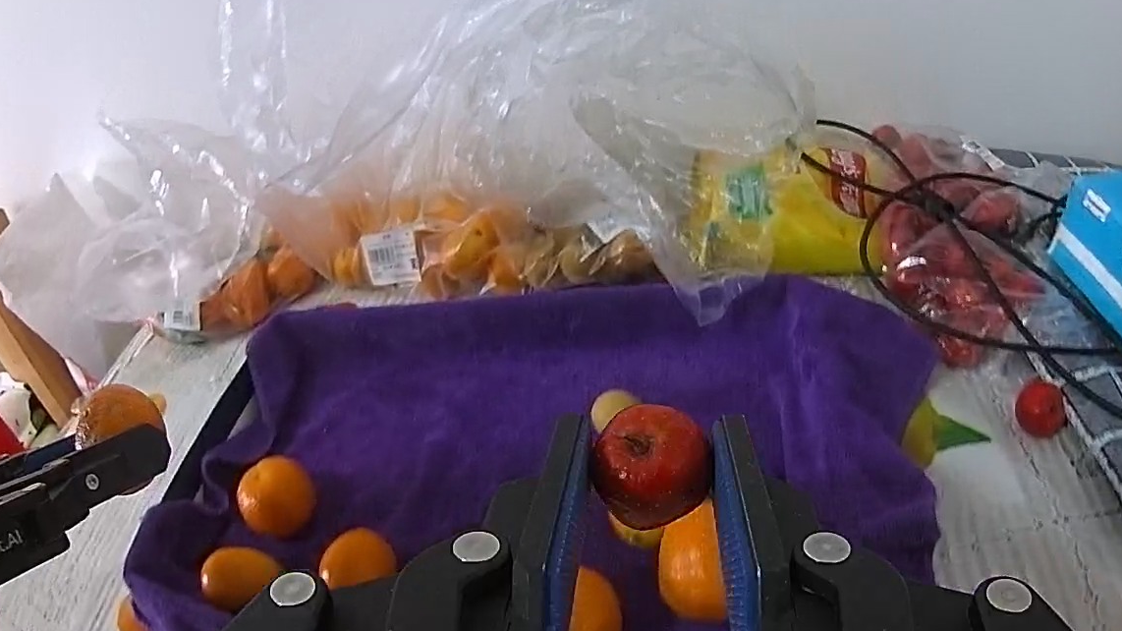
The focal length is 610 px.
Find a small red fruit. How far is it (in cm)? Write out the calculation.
Position in the image: (652, 454)
Edge pixels: (617, 414), (684, 513)
Size in the image = √((684 − 617)² + (513 − 414)²) = 120 px
Real size ≈ 2.3 cm
Depth = focal length × real size ÷ size in the image = 610 × 2.3 ÷ 120 = 11.7 cm
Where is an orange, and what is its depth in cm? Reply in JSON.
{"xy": [598, 614], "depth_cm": 17.5}
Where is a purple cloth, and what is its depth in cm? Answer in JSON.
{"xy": [407, 410], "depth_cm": 30.2}
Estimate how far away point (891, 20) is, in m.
0.387
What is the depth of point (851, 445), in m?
0.213
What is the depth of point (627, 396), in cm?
26.8
